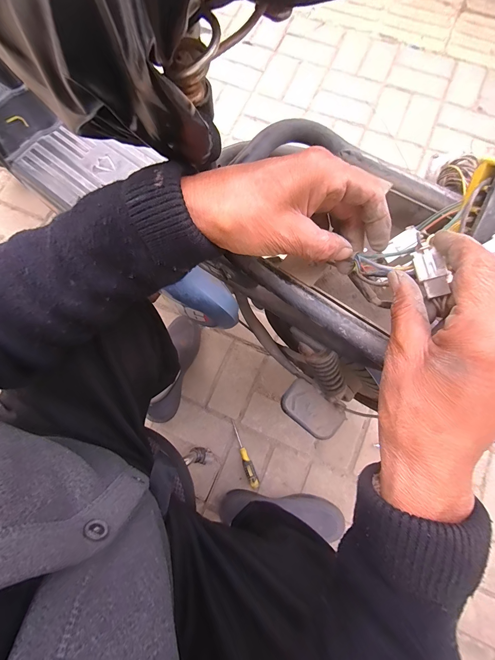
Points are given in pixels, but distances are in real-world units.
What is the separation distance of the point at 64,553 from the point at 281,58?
1416 mm

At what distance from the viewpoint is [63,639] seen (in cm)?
15.3

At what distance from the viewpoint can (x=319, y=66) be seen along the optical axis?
1.024 metres

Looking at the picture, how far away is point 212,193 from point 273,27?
1397 mm

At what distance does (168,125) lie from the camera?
14.8 cm

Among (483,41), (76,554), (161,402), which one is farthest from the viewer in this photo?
(483,41)

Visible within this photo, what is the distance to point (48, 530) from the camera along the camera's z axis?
0.559ft

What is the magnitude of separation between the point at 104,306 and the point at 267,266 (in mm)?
139

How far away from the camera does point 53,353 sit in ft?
0.866

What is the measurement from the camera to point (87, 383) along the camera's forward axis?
362 millimetres

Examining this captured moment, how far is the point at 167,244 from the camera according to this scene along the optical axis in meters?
0.184

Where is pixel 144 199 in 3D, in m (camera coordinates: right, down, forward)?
(-0.061, -0.077, 0.170)

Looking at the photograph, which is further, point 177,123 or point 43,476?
point 43,476

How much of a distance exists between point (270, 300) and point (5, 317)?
0.777ft

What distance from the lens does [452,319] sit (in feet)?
0.502

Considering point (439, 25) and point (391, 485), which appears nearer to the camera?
point (391, 485)

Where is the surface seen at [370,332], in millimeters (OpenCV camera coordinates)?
(96, 2, 226)

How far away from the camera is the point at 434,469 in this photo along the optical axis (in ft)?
0.516

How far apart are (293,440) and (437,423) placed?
0.626 metres

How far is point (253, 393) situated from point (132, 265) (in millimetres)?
609

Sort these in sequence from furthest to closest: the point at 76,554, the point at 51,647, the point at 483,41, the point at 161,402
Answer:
1. the point at 483,41
2. the point at 161,402
3. the point at 76,554
4. the point at 51,647

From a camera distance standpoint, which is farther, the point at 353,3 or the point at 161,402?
the point at 353,3

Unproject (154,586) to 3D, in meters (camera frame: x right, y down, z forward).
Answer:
(-0.066, 0.181, 0.204)
